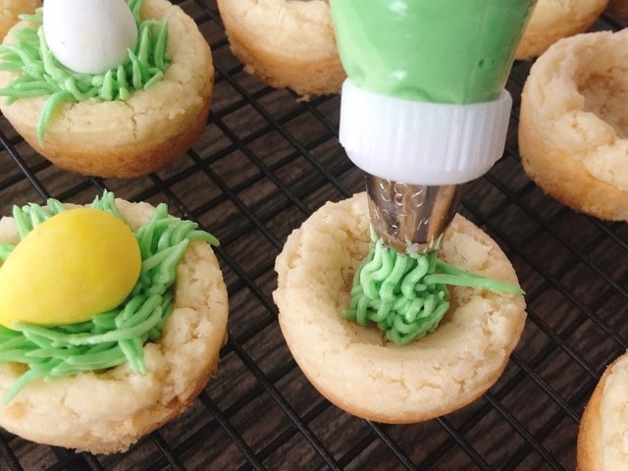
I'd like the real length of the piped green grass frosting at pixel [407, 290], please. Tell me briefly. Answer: close to 1.3 inches
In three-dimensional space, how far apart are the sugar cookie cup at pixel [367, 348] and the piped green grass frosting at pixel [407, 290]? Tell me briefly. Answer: approx 0.6 inches
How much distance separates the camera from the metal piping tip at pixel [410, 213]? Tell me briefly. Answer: Somewhere near 7.3 inches.
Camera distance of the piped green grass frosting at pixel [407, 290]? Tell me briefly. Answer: It's roughly 8.5 inches from the lens.
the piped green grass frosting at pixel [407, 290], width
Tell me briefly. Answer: About 0.7 inches.
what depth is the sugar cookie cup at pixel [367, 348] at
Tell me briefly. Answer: Depth: 8.6 inches.
